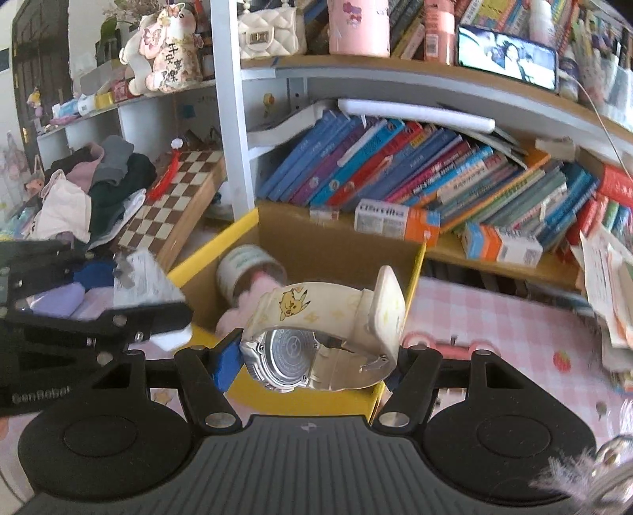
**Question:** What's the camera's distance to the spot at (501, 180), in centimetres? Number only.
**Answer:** 40.3

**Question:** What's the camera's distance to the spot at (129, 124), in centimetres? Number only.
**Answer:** 62.2

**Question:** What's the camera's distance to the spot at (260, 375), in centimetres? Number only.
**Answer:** 11.0

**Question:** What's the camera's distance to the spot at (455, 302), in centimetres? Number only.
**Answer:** 40.8

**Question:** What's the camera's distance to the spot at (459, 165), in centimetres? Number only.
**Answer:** 41.7

